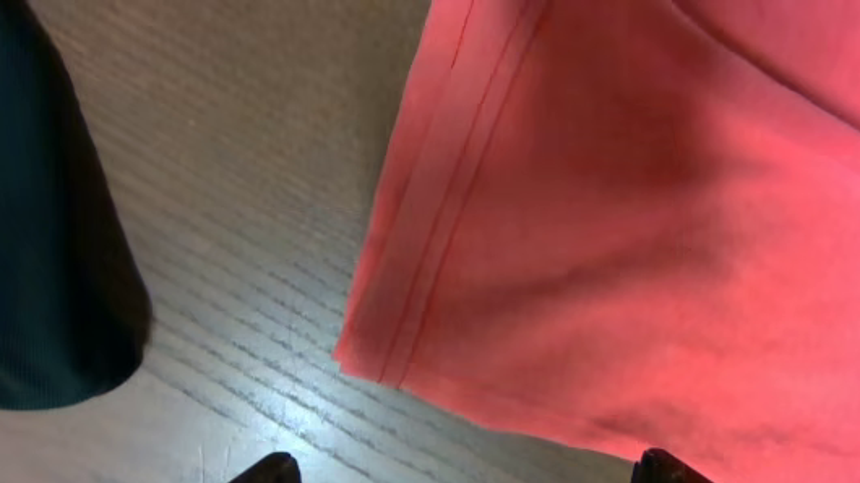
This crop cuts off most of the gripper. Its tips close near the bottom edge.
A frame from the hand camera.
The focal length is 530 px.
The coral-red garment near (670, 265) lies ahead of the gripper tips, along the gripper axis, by 10 centimeters.
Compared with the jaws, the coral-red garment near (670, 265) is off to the right.
